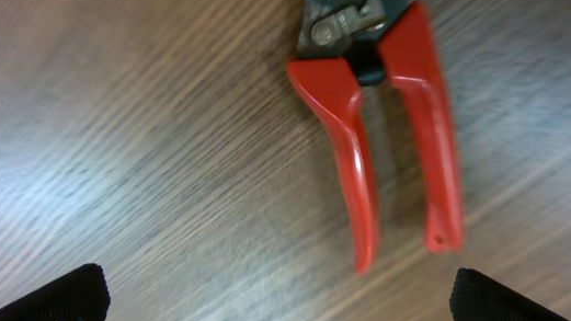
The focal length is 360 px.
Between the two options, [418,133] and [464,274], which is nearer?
[464,274]

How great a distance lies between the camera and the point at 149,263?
17.0 centimetres

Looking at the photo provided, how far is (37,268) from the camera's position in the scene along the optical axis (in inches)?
6.69

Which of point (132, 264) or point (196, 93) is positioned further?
point (132, 264)

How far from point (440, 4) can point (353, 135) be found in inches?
2.29

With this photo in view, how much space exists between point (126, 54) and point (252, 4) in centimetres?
5.2

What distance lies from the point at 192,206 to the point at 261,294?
0.058 meters

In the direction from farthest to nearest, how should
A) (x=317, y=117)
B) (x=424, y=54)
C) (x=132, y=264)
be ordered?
(x=132, y=264)
(x=317, y=117)
(x=424, y=54)

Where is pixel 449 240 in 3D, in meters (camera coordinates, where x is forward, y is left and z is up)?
(0.148, -0.068, -0.033)

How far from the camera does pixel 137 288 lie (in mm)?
175

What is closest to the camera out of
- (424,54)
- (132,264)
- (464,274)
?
(464,274)

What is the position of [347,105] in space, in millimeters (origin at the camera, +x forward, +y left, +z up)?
(128, -22, 20)

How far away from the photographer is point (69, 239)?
0.539 feet

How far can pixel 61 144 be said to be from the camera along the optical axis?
0.147m

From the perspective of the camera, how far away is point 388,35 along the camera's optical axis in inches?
4.80

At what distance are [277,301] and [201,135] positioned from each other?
9.3cm

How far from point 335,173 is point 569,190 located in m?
0.105

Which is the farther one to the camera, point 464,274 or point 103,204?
point 103,204

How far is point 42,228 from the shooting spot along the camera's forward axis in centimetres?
16.2

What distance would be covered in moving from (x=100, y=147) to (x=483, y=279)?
0.473ft

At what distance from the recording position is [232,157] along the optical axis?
151mm

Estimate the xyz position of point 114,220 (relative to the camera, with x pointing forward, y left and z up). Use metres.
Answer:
(0.161, 0.078, -0.028)

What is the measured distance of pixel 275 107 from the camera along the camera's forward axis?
0.143 m
